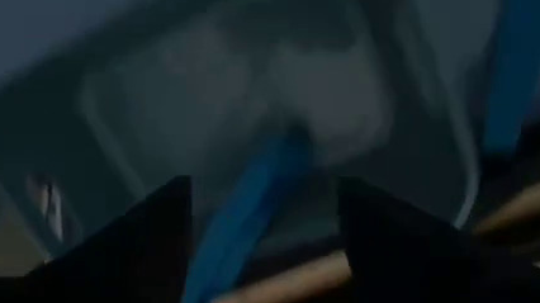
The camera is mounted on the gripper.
### Is the blue strip at (246, 209) less than 9 inches from where the fingers end? Yes or no?
Yes.

